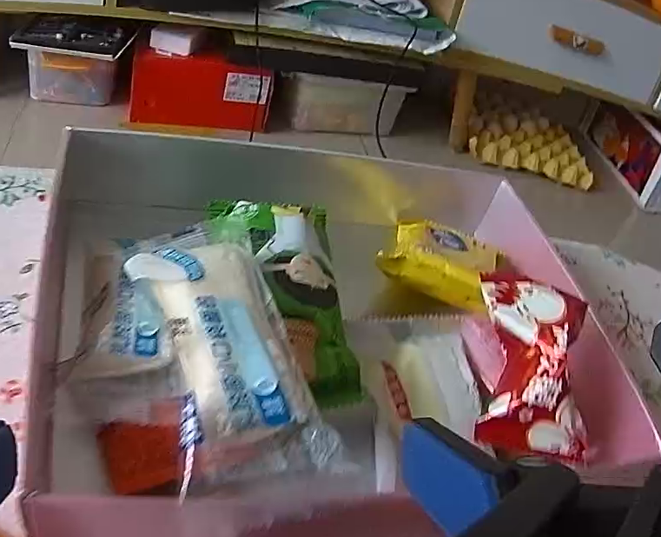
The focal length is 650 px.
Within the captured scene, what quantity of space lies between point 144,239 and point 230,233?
0.067 m

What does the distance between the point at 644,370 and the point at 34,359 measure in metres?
0.325

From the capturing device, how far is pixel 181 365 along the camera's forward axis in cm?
18.8

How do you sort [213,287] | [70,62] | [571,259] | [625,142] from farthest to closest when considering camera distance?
1. [625,142]
2. [70,62]
3. [571,259]
4. [213,287]

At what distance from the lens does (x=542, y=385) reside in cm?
24.2

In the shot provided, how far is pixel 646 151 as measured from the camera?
126.4 cm

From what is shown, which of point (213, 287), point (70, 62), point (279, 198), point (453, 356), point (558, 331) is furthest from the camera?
point (70, 62)

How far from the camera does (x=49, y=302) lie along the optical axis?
22.1 cm

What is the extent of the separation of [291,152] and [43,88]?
79.8 centimetres

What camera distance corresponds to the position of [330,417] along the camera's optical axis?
0.793 feet

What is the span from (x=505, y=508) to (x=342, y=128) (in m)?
1.054

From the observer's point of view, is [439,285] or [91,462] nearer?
[91,462]

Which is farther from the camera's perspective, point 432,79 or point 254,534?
point 432,79

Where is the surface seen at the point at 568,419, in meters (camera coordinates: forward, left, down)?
(0.242, -0.097, 0.058)

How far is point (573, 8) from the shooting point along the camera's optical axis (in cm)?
98.6

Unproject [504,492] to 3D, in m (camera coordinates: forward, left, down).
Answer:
(0.100, -0.030, 0.036)

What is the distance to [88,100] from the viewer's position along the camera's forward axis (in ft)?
3.211

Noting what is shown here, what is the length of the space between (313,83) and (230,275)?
2.816 feet

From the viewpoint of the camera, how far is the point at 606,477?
0.746ft

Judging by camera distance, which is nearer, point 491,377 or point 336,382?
point 336,382

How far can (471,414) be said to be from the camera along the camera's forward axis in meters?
0.253

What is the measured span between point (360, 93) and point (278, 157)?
0.778m

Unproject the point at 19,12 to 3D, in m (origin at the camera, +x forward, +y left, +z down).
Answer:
(0.831, 0.449, -0.389)
